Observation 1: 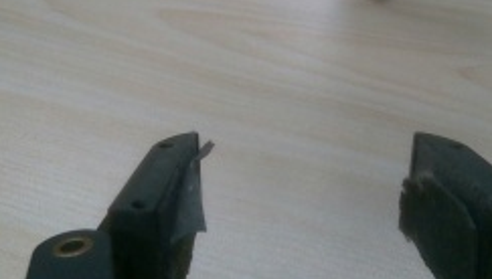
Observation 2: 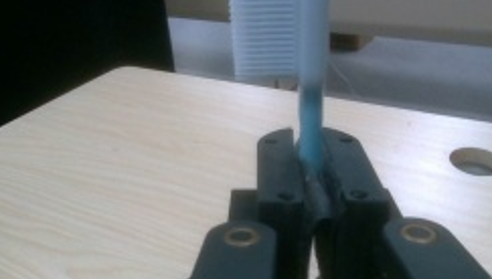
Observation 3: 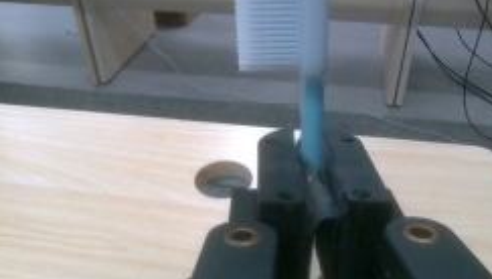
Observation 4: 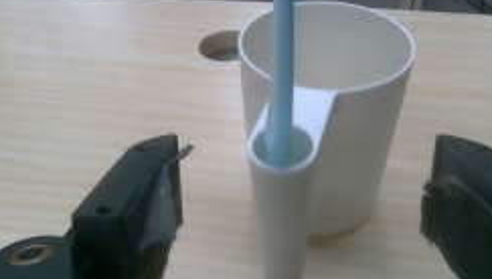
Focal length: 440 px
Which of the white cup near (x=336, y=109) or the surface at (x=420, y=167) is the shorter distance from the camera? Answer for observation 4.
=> the white cup near (x=336, y=109)
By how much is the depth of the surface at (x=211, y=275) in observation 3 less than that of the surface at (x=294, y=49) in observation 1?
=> 5.7 inches
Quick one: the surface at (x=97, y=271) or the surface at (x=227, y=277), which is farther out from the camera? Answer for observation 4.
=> the surface at (x=227, y=277)
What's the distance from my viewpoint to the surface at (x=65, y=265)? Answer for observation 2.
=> approximately 14.0 inches
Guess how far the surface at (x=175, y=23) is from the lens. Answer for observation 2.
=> approximately 119.1 inches
